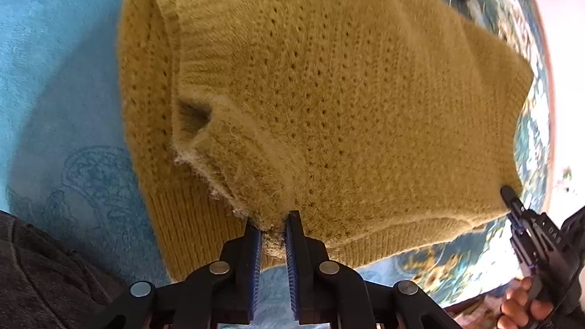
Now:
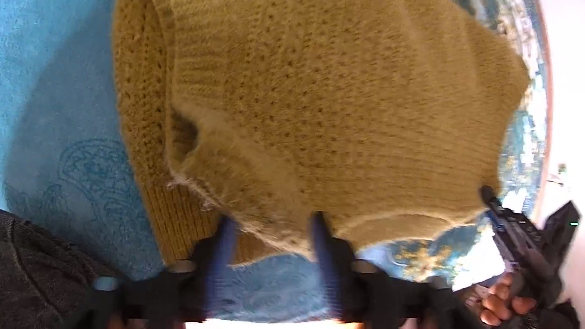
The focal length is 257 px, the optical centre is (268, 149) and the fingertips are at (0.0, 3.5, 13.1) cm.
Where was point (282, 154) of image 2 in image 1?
[291, 152]
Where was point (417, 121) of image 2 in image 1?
[422, 122]
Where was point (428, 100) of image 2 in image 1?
[433, 100]
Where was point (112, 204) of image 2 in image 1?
[116, 212]
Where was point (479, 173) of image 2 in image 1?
[497, 173]
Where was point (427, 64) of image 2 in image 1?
[428, 65]
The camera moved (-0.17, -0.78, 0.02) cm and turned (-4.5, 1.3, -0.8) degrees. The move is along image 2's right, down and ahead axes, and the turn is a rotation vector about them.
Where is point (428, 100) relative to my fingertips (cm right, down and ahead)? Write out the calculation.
Match in image 1: (433, 100)
Lens distortion: too large to triangulate
Depth by eye ≈ 18.1 cm
Right of the camera ≈ 13.3 cm
Down from the camera ≈ -4.1 cm
Offset = (right, down, depth) - fingertips = (13.3, -4.1, 18.1) - (0.0, 3.5, 13.1) = (13.3, -7.6, 5.0) cm
Between the fingers? no
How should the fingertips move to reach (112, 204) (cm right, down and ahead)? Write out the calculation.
Match in image 1: (116, 212)
Lens distortion: noticeable, but triangulation still works here
Corrected for the turn = (116, 212) rotated by (4.5, -1.3, 0.8) degrees = (110, 190)
Parallax in y = 190 - 204 = -14 px
Pixels from centre = 190 - 149 = 41 px
Depth = (focal length * move down - pixels from centre * move ahead) / parallax = (257 * (-0.78) - 41 * 0.02) / (-14) = (-200.46 - 0.82) / (-14) = -201.28 / (-14) = 14.4 cm
Right of the camera ≈ -10.2 cm
Down from the camera ≈ 3.6 cm
Offset = (right, down, depth) - fingertips = (-10.2, 3.6, 14.4) - (0.0, 3.5, 13.1) = (-10.2, 0.1, 1.3) cm
Between the fingers? no
